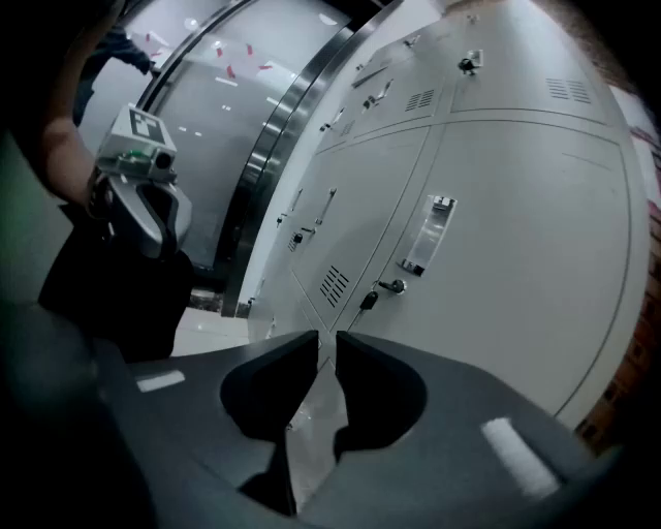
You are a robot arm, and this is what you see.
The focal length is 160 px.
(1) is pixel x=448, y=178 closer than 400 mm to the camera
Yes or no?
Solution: Yes.
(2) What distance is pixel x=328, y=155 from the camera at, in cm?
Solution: 49.3
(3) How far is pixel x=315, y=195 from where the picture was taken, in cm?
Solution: 48.0
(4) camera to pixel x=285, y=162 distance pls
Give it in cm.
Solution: 59.8
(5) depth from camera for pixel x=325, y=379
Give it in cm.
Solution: 24.2
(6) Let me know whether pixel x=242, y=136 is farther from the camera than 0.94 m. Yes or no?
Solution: No.
